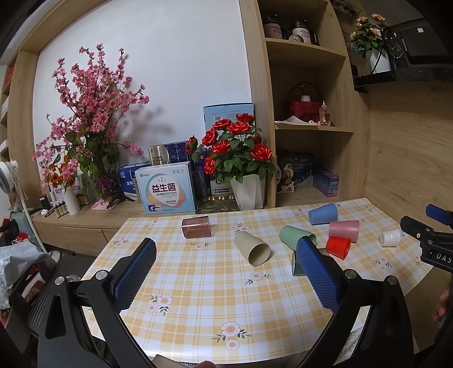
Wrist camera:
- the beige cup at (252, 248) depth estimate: 41.8 cm
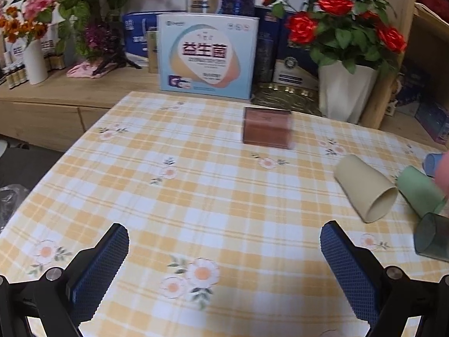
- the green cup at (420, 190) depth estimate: 30.8 cm
